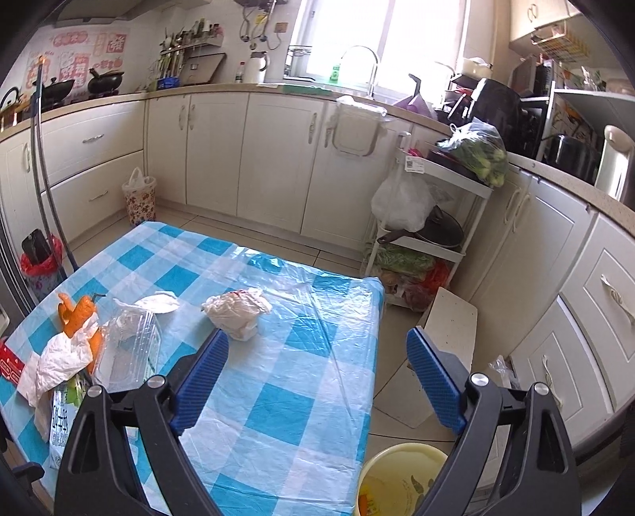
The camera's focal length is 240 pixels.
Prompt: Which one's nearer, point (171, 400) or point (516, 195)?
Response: Point (171, 400).

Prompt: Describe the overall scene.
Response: This is a kitchen with white cabinets running around the walls and a bright window above the counter. In the foreground, a table with a blue and white checked cover holds crumpled papers, a clear plastic container and other litter. Two dark gripper fingers with blue pads reach in from the bottom.

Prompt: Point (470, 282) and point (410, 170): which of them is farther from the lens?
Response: Point (470, 282).

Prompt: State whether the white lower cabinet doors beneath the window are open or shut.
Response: Shut.

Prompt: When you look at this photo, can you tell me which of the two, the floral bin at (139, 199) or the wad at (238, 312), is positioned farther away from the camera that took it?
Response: The floral bin.

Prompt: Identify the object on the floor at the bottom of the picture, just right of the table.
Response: It is a round, pale yellow bin or bucket.

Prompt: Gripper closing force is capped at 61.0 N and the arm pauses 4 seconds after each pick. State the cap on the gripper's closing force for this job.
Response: 61.0 N

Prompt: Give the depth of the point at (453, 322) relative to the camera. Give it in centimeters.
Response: ~62.1 centimetres.

